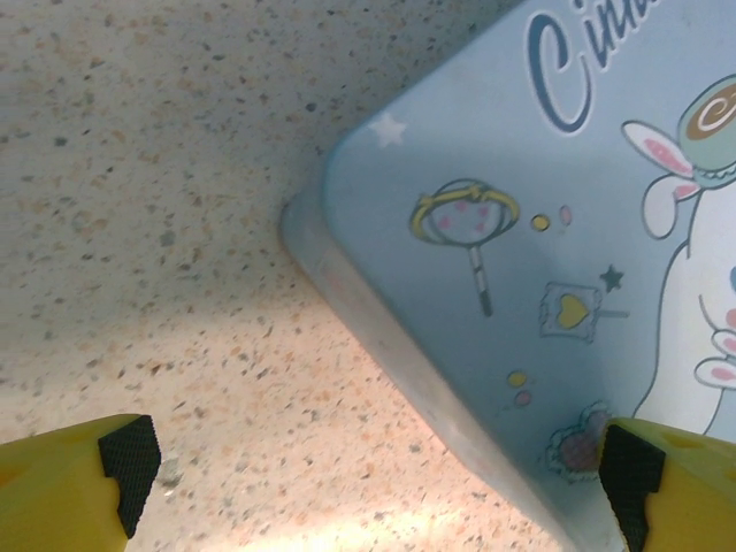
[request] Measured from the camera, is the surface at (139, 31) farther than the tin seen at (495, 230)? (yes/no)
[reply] yes
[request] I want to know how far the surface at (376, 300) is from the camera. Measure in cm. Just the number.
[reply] 8.0
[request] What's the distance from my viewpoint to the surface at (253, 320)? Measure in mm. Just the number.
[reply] 143
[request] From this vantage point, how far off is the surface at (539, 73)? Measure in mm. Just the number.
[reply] 89
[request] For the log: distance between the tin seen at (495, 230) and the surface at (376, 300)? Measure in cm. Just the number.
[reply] 2.5
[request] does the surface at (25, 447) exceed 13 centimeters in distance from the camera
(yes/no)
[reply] no
